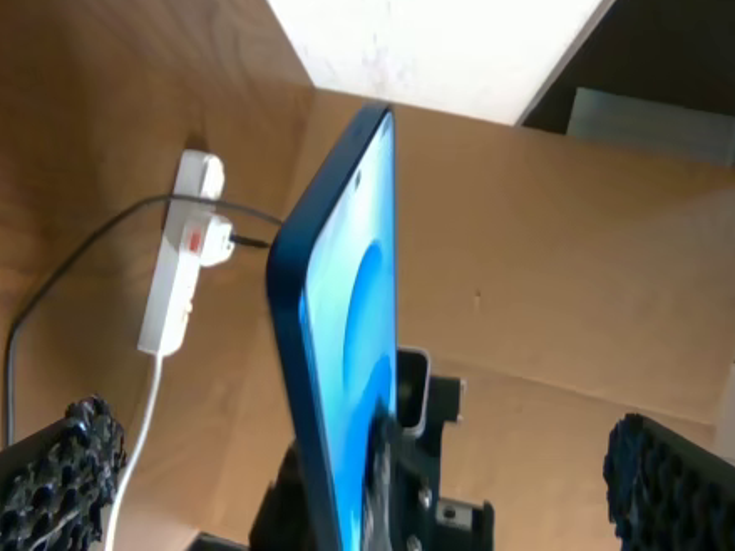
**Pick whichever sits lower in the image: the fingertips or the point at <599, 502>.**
The point at <599, 502>

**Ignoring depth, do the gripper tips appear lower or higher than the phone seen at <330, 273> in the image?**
Lower

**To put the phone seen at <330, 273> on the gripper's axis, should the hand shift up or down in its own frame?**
Up

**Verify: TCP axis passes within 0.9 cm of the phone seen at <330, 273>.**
No

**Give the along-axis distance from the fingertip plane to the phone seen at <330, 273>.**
2.4 cm

